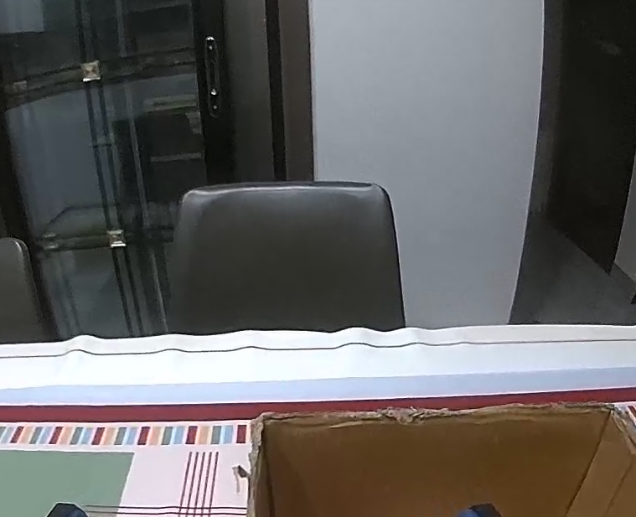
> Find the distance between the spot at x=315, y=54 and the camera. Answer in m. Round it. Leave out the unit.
1.2
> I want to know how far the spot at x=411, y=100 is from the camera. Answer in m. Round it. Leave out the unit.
1.2
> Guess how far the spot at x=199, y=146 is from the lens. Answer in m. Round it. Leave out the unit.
1.4
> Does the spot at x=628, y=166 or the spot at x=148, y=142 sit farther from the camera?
spot at x=628, y=166
